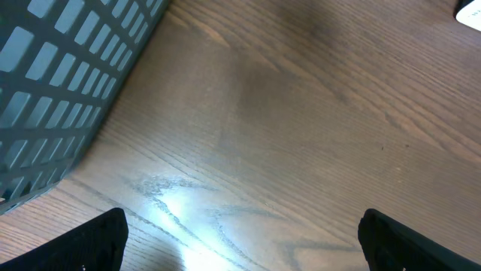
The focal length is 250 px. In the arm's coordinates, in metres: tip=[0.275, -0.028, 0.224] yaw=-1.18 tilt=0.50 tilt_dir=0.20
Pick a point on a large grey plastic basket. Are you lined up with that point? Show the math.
Large grey plastic basket: pixel (72, 41)
Going straight down, the gripper lands at: (223, 166)
Gap right in the picture ≈ -0.115 m
Gap up in the picture ≈ 0.105 m
Picture right, in the arm's axes = (cos(yaw), sin(yaw)) = (cos(-1.18), sin(-1.18)) = (0.381, -0.925)
Picture up, in the arm's axes = (-sin(yaw), cos(yaw)) = (0.925, 0.381)
Move = gap right × picture right + gap up × picture up = -0.115 × (0.381, -0.925) + 0.105 × (0.925, 0.381) = (0.053, 0.146) m
Goal = tip + move = (0.275, -0.028) + (0.053, 0.146) = (0.328, 0.118) m
Length of the move = √(0.053² + 0.146²) = 0.155 m
Lined up (within 0.02 m)? 0.155 ≥ 0.02, so no
